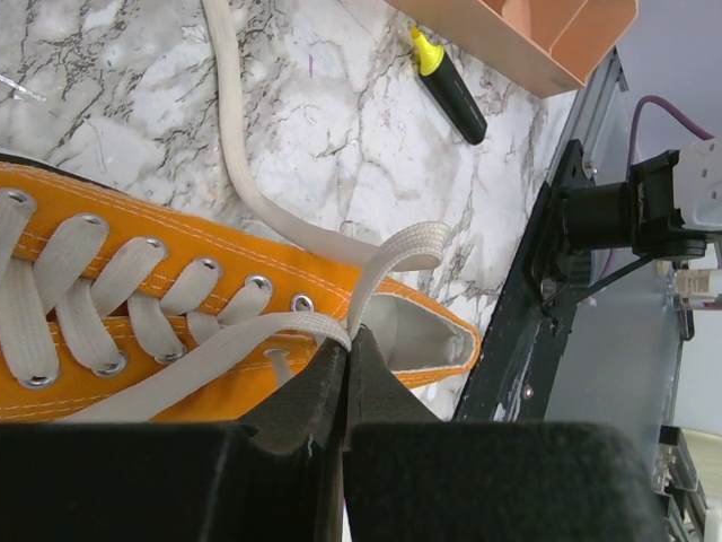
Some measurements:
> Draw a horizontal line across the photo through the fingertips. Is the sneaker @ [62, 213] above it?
Yes.
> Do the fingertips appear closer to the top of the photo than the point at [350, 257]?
No.
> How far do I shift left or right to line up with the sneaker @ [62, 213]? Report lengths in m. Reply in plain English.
Lining my fingers up with the sneaker @ [62, 213] takes a sideways move of 0.077m to the left.
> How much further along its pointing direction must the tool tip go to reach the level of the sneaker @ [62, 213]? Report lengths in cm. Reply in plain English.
Along the tool axis, the sneaker @ [62, 213] sits beyond the tool tip by 1.6cm.
